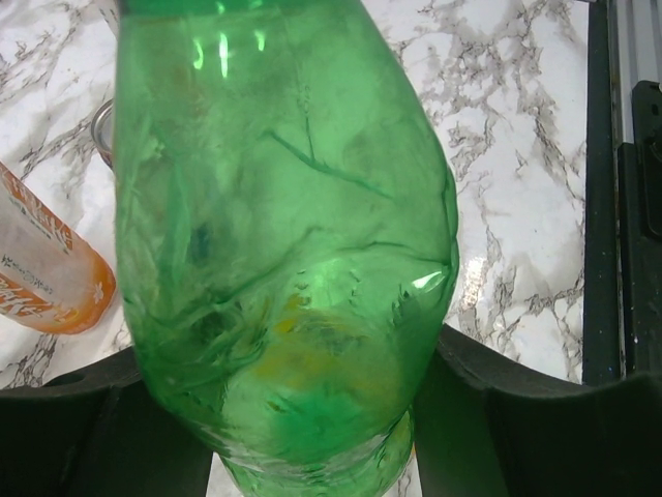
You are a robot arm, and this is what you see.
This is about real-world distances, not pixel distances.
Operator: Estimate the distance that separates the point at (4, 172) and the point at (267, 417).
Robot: 8.6 inches
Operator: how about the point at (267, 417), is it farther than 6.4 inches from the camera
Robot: nope
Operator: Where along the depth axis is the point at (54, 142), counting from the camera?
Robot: 15.1 inches
